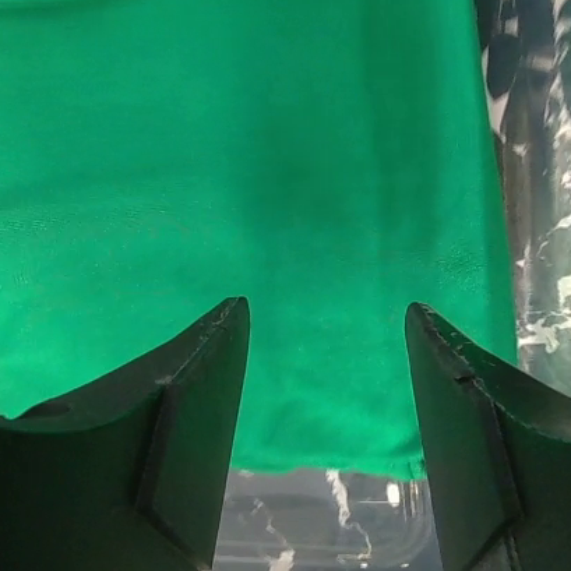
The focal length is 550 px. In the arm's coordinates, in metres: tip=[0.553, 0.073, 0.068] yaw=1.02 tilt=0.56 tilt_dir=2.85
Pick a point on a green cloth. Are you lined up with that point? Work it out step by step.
Green cloth: at (162, 109)
Spot straight below the gripper: (340, 279)
Offset right in the image ≈ -0.053 m
Offset up in the image ≈ 0.052 m
Image right, in the arm's axes = (cos(yaw), sin(yaw)) = (cos(1.02), sin(1.02)) = (0.523, 0.852)
Image up, in the arm's axes = (-sin(yaw), cos(yaw)) = (-0.852, 0.523)
Move = offset right · image right + offset up · image up = -0.053 · (0.523, 0.852) + 0.052 · (-0.852, 0.523) = (-0.072, -0.018) m
Goal = tip + move = (0.553, 0.073) + (-0.072, -0.018) = (0.481, 0.055) m
Length of the move = √((-0.072)² + (-0.018)²) = 0.074 m
Lined up (within 0.02 m)? 0.074 ≥ 0.02, so no
